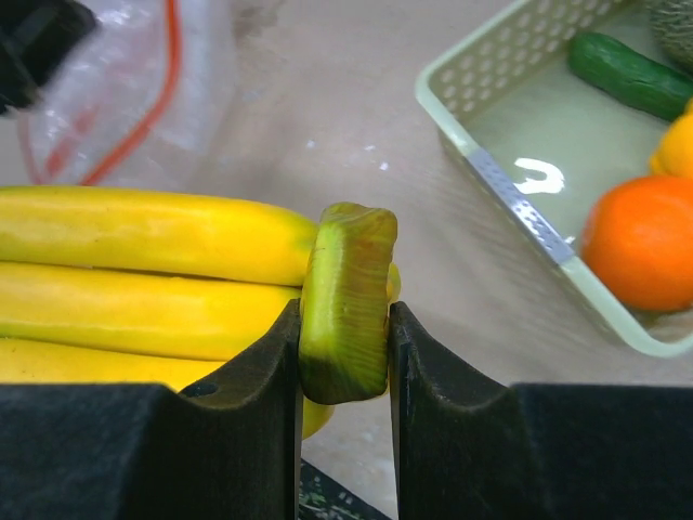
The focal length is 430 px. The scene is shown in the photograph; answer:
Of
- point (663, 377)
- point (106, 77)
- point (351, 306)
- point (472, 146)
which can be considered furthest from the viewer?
point (106, 77)

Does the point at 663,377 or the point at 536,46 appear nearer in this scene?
the point at 663,377

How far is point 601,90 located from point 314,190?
0.23m

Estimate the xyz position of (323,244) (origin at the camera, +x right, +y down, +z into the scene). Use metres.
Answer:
(-0.009, -0.006, 0.122)

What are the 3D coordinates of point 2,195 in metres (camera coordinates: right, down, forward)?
(-0.137, -0.027, 0.163)

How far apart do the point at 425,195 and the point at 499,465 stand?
0.30 metres

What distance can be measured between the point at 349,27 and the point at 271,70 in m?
0.08

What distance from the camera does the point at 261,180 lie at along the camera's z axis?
374mm

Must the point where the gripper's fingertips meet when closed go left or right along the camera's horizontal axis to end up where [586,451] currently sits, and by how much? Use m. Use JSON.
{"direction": "right", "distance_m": 0.019}

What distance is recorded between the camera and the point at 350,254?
4.73 inches

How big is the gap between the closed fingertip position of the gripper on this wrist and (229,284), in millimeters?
52

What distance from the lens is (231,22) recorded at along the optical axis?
425 millimetres

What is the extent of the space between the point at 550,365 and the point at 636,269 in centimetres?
8.9

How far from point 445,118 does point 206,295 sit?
0.565 ft

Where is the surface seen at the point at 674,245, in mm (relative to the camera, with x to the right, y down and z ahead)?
(164, -10, 214)

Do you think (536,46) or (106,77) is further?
(106,77)

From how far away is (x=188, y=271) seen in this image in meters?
0.17

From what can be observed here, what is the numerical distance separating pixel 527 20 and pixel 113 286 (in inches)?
11.11

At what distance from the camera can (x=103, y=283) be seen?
16.5 cm

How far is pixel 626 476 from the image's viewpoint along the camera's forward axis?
0.100ft

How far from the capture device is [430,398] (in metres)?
0.07

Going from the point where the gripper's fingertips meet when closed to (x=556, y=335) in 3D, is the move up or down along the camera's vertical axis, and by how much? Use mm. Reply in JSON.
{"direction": "down", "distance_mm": 31}

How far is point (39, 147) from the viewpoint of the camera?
425 mm

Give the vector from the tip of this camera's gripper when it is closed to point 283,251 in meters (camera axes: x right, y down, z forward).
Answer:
(-0.025, -0.021, 0.009)

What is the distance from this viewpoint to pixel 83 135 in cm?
43.1

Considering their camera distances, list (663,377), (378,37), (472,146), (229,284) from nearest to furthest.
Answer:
(229,284), (472,146), (663,377), (378,37)
